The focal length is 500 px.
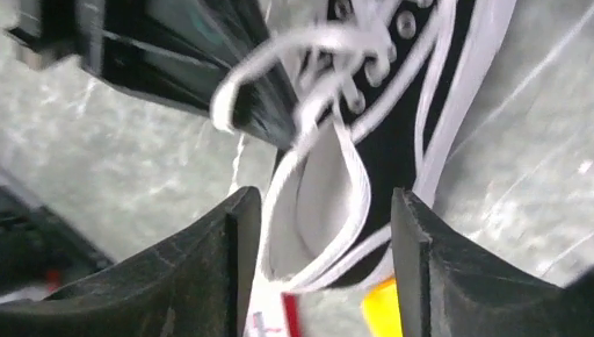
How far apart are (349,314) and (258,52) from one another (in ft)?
0.695

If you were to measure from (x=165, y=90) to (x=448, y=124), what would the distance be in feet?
0.422

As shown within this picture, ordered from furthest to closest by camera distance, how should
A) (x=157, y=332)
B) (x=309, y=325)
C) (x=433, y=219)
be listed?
(x=309, y=325), (x=433, y=219), (x=157, y=332)

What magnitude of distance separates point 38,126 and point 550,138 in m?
0.489

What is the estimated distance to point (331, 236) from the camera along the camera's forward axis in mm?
273

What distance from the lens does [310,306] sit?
0.358m

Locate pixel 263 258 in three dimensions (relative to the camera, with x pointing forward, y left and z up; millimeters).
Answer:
(254, 15, -44)

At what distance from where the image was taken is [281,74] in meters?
0.193

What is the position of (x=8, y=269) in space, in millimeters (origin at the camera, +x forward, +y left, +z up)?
(518, 276, -95)

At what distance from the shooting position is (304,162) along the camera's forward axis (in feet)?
0.820

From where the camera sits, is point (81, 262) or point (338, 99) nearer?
point (338, 99)

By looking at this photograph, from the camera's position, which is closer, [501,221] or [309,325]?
[501,221]

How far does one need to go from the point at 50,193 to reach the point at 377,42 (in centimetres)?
44.4

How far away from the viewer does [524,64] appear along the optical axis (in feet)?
0.780

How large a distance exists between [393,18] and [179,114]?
225 millimetres

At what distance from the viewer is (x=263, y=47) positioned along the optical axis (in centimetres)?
18.7

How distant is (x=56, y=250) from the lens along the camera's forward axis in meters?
0.540

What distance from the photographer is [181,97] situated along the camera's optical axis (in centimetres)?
20.4

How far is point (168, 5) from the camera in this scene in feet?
0.607

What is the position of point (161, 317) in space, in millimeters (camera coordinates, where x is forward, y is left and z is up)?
(75, 19, -21)

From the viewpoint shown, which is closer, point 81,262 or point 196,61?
point 196,61

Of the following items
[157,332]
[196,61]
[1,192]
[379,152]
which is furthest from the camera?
[1,192]

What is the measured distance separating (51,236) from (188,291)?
515 millimetres
